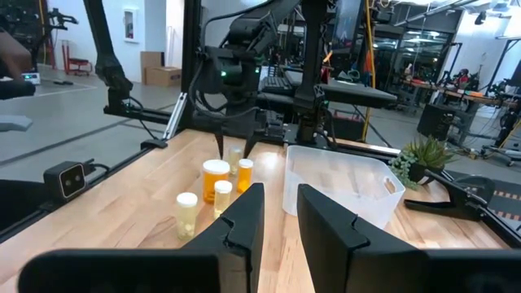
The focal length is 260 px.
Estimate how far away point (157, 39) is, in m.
4.977
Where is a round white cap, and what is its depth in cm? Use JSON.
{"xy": [216, 167], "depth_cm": 43.9}
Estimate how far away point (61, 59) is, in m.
4.581
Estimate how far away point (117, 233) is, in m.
0.354
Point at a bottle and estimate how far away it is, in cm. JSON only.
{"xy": [223, 185], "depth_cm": 39.4}
